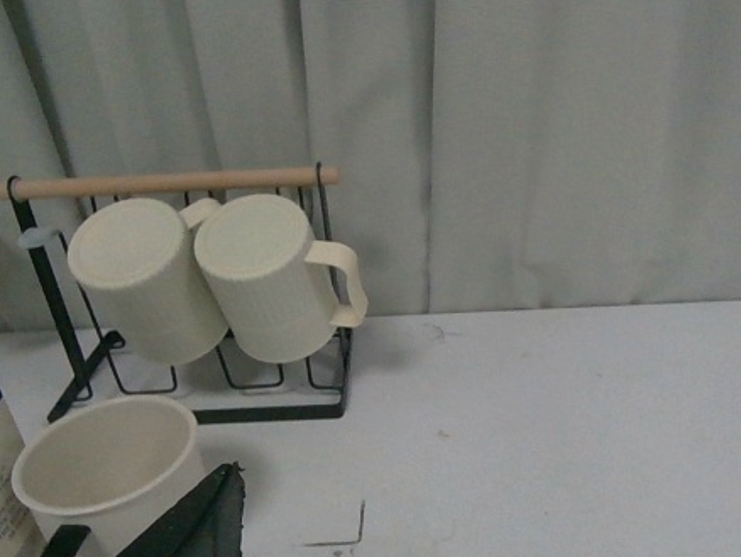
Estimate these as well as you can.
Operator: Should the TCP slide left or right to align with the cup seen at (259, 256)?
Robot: Left
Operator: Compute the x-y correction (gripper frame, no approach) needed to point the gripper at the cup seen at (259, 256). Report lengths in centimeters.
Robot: 11.8 cm left, 10.8 cm down
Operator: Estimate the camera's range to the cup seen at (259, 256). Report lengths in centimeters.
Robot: Roughly 41.9 cm
